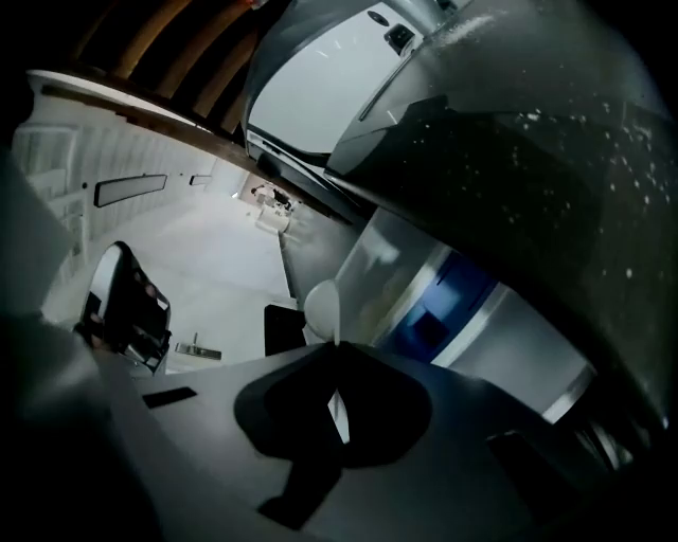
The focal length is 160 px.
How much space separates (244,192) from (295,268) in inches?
125.59

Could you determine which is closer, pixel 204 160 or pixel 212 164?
pixel 204 160

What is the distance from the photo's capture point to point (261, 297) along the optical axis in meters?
1.916

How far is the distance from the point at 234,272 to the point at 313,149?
2.217 m

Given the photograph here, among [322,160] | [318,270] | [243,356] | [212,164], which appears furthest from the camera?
[212,164]

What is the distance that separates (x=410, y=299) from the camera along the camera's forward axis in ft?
0.305

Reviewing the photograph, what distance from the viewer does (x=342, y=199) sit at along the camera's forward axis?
58.0cm

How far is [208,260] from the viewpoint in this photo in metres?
1.876

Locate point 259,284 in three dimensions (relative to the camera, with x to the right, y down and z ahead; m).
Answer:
(-1.140, 0.251, 2.126)

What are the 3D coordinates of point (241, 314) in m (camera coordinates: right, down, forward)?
(-1.088, 0.535, 1.572)

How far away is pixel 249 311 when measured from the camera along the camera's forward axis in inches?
65.58

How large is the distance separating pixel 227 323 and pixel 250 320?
0.255 meters

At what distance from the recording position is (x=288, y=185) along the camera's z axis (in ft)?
4.134

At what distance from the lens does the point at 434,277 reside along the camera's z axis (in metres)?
0.086

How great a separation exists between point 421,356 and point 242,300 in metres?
2.078

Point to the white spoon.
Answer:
[321,308]

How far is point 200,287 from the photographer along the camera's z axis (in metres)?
1.506

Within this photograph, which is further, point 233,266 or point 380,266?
point 233,266
